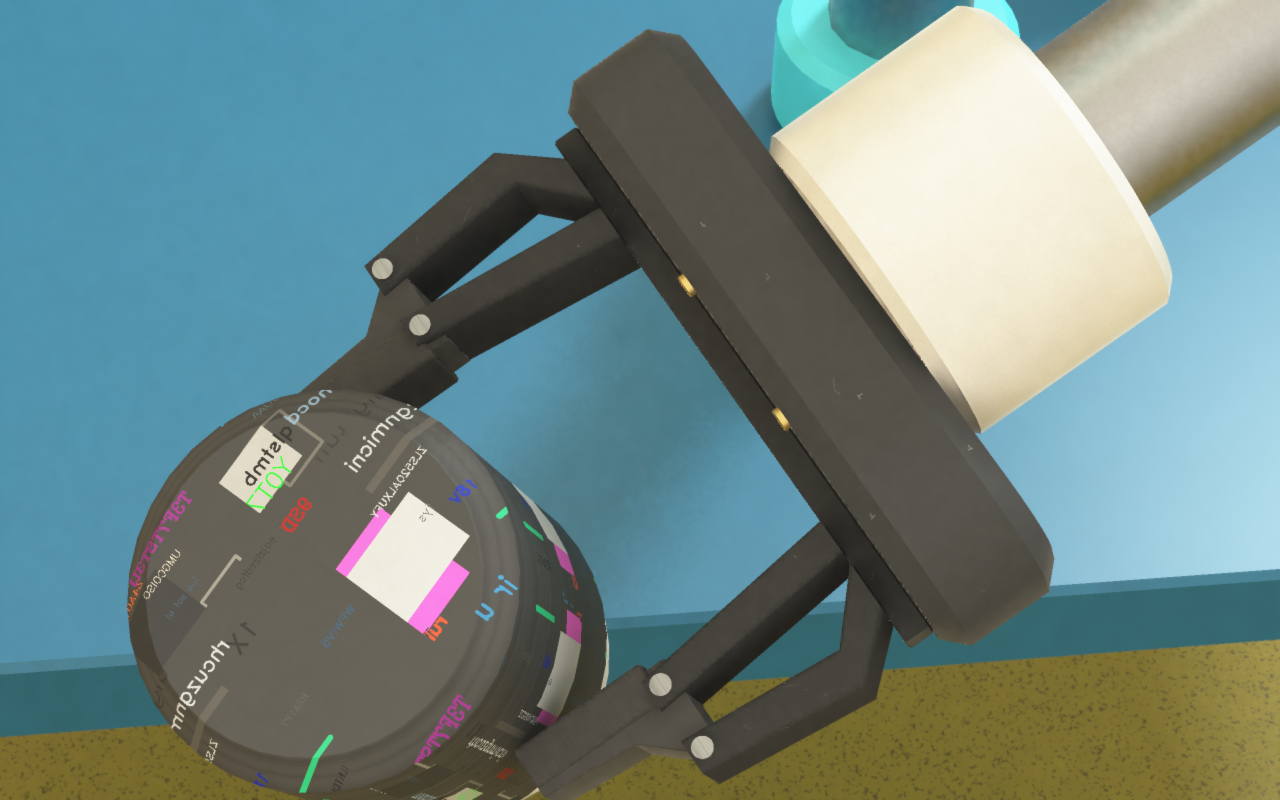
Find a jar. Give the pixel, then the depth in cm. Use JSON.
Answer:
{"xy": [359, 606], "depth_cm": 51.3}

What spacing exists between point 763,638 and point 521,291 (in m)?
0.09

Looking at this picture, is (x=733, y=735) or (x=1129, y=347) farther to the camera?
(x=1129, y=347)

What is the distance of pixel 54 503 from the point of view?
710 millimetres

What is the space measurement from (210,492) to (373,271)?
0.232ft

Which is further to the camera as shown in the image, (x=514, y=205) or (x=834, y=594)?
(x=834, y=594)

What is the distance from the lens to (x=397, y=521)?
515 millimetres

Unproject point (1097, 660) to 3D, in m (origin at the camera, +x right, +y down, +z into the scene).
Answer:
(0.270, 0.154, 1.619)

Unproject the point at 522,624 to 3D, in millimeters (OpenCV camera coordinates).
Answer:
(-22, 42, 518)

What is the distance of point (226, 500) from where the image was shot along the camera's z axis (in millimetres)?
523

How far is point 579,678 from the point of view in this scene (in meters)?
0.57

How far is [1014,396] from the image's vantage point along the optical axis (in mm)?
550

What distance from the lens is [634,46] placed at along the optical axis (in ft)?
1.85

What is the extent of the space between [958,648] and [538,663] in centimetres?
20.3

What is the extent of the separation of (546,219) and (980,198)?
27.7cm

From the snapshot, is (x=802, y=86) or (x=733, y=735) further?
(x=802, y=86)

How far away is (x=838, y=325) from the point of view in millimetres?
538

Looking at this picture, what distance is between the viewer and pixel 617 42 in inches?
33.22
